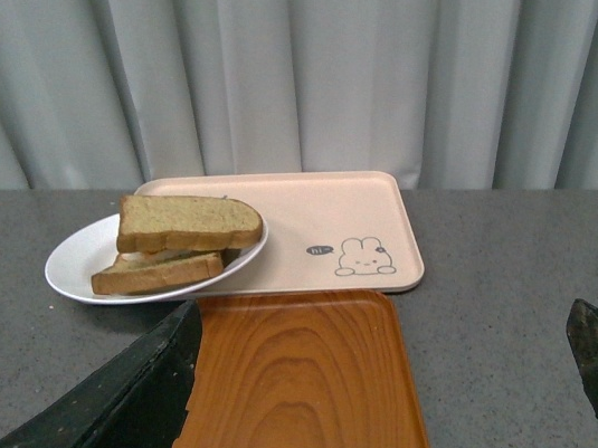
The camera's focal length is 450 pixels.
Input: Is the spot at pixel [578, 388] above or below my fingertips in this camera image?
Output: The spot at pixel [578, 388] appears below the fingertips in the camera image.
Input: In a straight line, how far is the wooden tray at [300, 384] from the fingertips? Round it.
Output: I'd put it at 0.30 m.
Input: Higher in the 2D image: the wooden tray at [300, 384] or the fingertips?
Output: The fingertips are higher in the 2D image.
